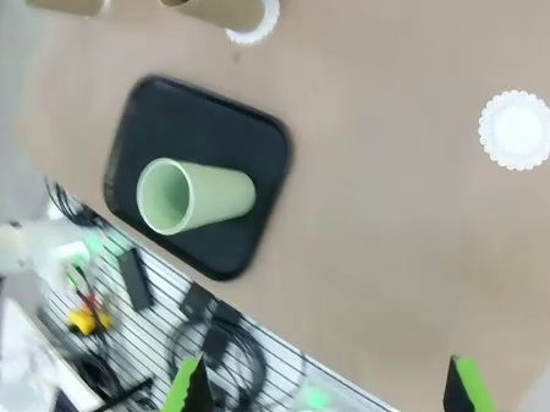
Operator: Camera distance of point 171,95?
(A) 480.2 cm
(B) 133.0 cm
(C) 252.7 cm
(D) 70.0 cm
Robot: (D) 70.0 cm
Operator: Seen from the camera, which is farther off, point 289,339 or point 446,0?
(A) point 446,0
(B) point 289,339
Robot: (B) point 289,339
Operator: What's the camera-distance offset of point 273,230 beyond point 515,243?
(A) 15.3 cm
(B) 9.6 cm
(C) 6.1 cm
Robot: (A) 15.3 cm
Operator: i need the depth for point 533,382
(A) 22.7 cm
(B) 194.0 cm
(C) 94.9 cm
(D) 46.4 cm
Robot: (D) 46.4 cm
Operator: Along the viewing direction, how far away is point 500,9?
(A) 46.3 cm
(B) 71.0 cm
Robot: (A) 46.3 cm
